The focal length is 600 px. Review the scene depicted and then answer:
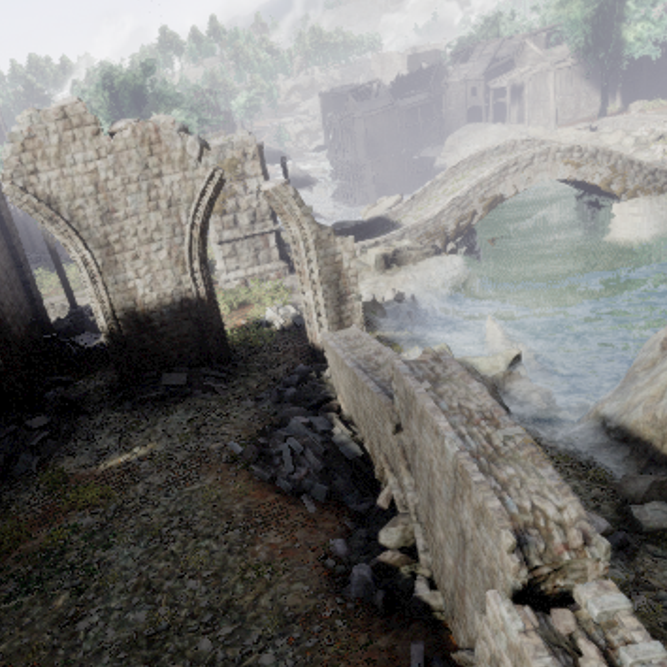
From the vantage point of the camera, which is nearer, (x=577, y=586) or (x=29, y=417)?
(x=577, y=586)

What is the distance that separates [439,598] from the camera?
7698mm

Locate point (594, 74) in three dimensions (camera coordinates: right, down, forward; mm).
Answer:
(24124, -23541, 62704)

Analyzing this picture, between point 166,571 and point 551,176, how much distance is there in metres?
29.4

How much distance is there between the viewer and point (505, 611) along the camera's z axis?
436 cm

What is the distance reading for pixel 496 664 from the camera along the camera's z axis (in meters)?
4.92

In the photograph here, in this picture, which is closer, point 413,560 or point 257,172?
point 413,560

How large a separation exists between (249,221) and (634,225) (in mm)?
19611

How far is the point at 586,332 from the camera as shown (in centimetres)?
2355

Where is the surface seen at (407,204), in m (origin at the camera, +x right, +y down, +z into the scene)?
(3.99, -6.84, 35.18)

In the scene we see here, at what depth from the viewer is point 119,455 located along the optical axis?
13.8 m

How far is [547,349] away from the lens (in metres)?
21.7

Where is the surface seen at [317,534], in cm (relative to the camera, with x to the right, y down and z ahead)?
(-28, 346, 993)

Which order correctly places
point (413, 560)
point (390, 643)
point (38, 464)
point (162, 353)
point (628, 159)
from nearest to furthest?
1. point (390, 643)
2. point (413, 560)
3. point (38, 464)
4. point (162, 353)
5. point (628, 159)

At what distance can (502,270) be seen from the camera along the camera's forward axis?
31804mm

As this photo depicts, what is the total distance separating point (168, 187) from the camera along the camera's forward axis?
16.2m

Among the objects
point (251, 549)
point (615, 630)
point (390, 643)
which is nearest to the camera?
point (615, 630)

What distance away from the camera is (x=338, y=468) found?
11811mm

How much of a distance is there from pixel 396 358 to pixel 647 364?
31.6 feet

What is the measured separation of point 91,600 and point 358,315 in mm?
12043

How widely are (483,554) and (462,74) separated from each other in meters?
77.6

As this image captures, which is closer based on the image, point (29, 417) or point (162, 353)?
point (29, 417)

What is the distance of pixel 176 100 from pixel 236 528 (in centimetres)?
5085
